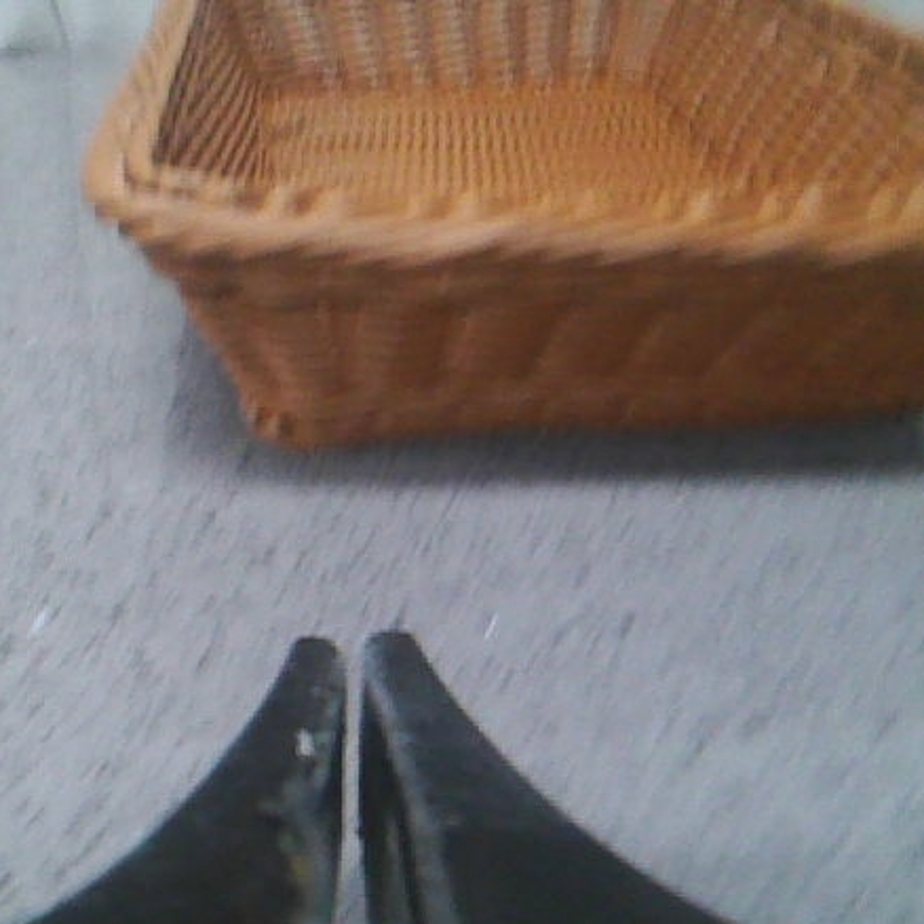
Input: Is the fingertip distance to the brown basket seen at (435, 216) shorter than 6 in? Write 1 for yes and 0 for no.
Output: 1
